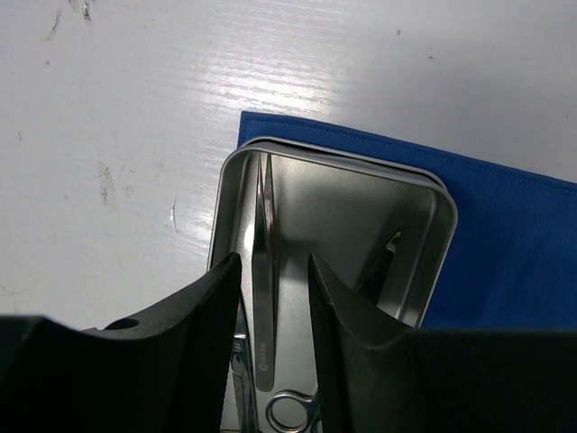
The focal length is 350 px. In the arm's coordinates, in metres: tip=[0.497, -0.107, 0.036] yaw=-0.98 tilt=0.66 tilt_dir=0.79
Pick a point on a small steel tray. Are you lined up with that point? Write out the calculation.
Small steel tray: pixel (341, 202)
Going straight down, the gripper lands at: (281, 246)
Offset right in the picture ≈ 0.027 m
Offset up in the picture ≈ 0.023 m
Picture right, in the arm's axes = (cos(yaw), sin(yaw)) = (cos(-0.98), sin(-0.98)) = (0.557, -0.830)
Picture up, in the arm's axes = (-sin(yaw), cos(yaw)) = (0.830, 0.557)
Move = offset right × picture right + offset up × picture up = 0.027 × (0.557, -0.830) + 0.023 × (0.830, 0.557) = (0.034, -0.010) m
Target = tip + move = (0.497, -0.107) + (0.034, -0.010) = (0.531, -0.117) m
Length of the move = √(0.034² + (-0.010)²) = 0.035 m
Lined up (within 0.02 m)? 0.035 ≥ 0.02, so no
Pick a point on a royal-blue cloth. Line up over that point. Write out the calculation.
Royal-blue cloth: pixel (508, 275)
Going straight down, the gripper lands at: (281, 246)
Offset right in the picture ≈ 0.100 m
Offset up in the picture ≈ -0.007 m
Picture right, in the arm's axes = (cos(yaw), sin(yaw)) = (cos(-0.98), sin(-0.98)) = (0.557, -0.830)
Picture up, in the arm's axes = (-sin(yaw), cos(yaw)) = (0.830, 0.557)
Move = offset right × picture right + offset up × picture up = 0.100 × (0.557, -0.830) + (-0.007) × (0.830, 0.557) = (0.050, -0.087) m
Target = tip + move = (0.497, -0.107) + (0.050, -0.087) = (0.547, -0.194) m
Length of the move = √(0.050² + (-0.087)²) = 0.100 m
Lined up already (within 0.02 m)? 0.100 ≥ 0.02, so no
